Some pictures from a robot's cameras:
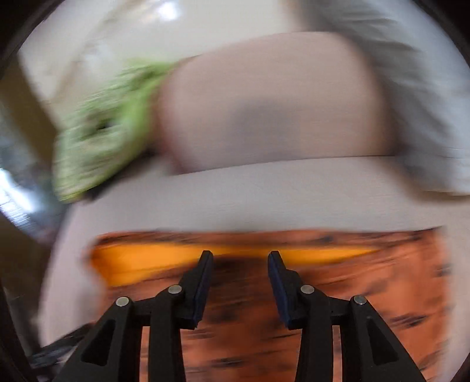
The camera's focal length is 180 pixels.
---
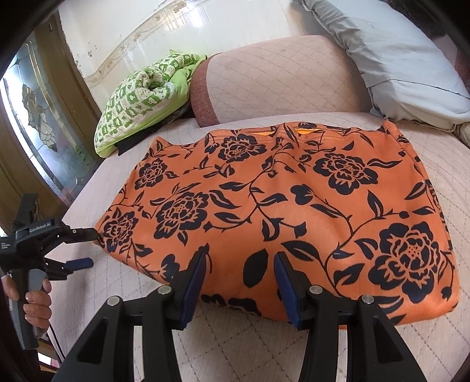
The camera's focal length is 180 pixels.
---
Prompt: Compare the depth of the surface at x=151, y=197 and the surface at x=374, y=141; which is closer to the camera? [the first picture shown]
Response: Should be the surface at x=374, y=141.

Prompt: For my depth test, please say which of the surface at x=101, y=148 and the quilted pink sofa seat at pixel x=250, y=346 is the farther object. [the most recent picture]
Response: The surface at x=101, y=148 sits farther back.

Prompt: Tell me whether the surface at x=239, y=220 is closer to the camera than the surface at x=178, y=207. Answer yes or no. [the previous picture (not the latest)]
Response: Yes.

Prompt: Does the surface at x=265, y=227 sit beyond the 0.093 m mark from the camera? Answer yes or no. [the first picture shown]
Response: Yes.

